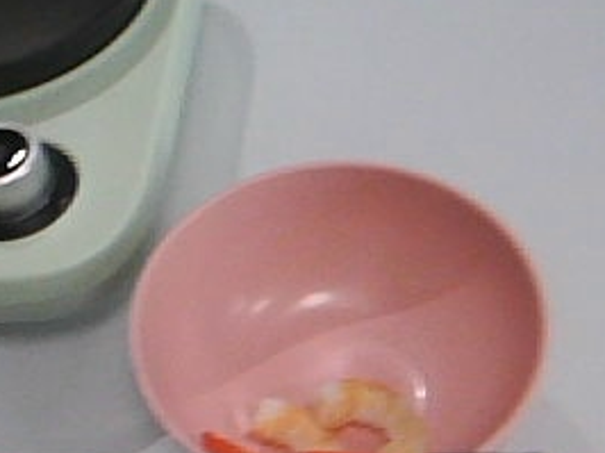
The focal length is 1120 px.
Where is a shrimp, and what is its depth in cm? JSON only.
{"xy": [333, 438], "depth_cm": 36.5}
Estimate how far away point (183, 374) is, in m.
0.373
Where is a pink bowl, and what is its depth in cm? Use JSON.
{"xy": [342, 299], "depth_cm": 40.7}
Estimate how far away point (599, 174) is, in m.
0.454
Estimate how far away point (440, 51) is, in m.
0.512
